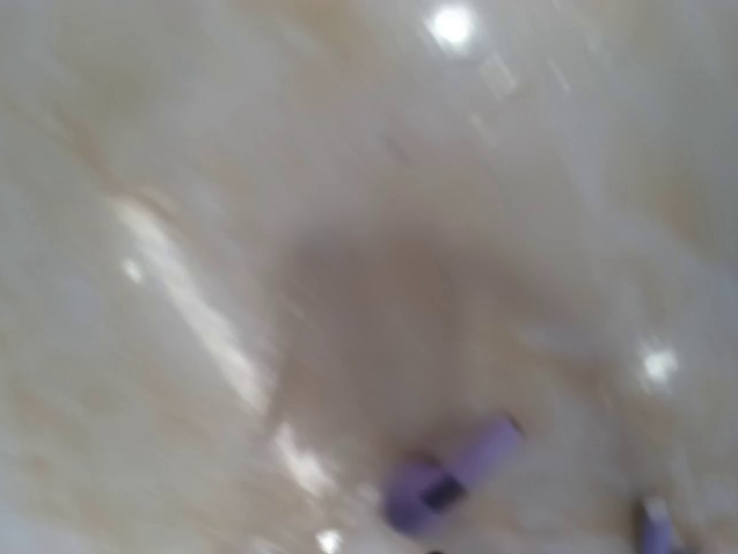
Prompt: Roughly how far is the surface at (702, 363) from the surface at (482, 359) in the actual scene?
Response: approximately 4.8 cm

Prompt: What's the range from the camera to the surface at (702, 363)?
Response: approximately 11.6 cm

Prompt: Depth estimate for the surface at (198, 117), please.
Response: approximately 11.6 cm

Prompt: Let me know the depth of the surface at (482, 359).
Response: approximately 11.9 cm

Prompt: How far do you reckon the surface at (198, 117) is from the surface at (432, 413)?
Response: approximately 7.8 cm

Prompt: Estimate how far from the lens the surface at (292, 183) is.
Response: approximately 11.6 cm

